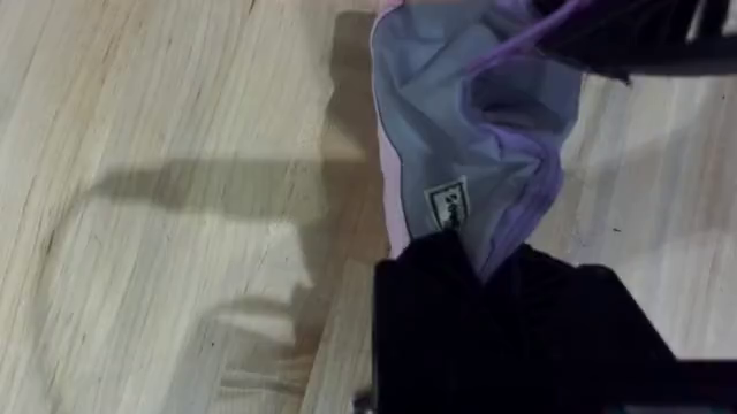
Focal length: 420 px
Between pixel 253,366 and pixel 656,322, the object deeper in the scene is pixel 656,322.
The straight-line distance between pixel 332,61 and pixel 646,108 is 21.5 centimetres.
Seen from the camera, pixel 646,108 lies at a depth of 28.5 centimetres.
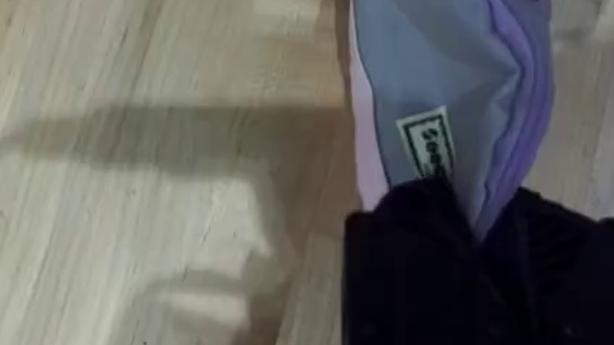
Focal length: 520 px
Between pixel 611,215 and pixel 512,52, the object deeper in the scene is pixel 611,215.
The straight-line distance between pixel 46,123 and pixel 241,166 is 8.5 centimetres.
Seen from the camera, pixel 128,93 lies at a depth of 23.7 centimetres.
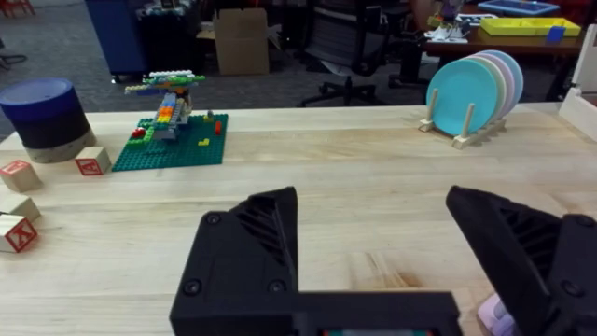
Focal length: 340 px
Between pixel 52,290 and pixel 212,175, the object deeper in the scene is pixel 212,175.
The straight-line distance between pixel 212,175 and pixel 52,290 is 22.7 centimetres.
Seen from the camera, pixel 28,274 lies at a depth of 35.7 centimetres.
